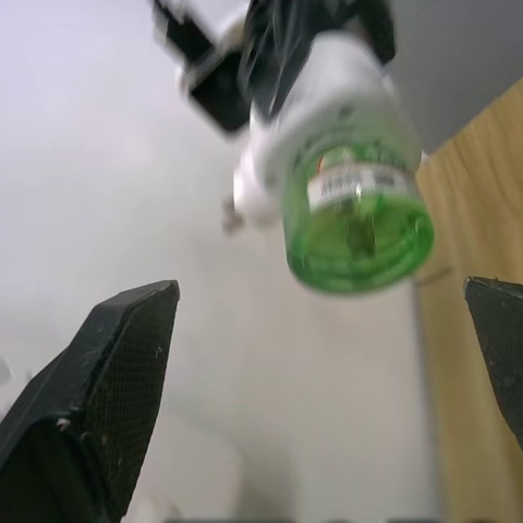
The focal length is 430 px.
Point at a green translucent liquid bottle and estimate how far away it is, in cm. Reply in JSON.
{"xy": [357, 223], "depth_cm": 12.4}
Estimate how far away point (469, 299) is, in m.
0.103
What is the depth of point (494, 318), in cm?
9.1
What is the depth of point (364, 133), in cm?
13.1
